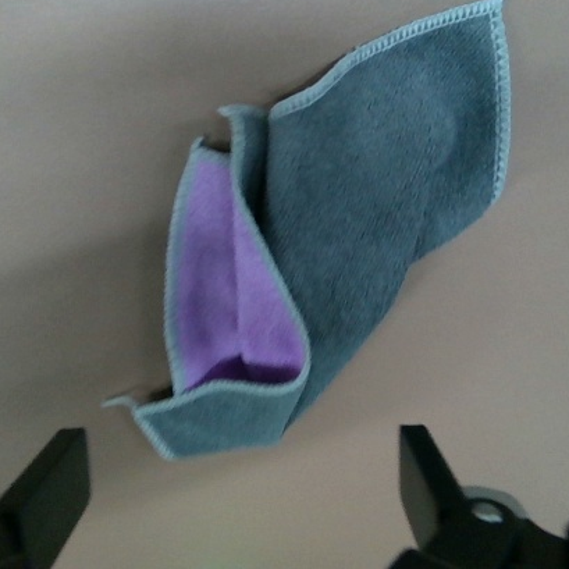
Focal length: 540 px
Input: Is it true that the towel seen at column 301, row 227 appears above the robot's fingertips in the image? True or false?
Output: true
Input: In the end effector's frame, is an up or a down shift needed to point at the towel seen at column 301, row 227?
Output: up
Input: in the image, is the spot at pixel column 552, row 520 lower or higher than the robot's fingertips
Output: lower
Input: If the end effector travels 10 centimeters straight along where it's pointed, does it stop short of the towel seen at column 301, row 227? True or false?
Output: false
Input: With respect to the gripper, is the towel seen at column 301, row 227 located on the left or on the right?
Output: right
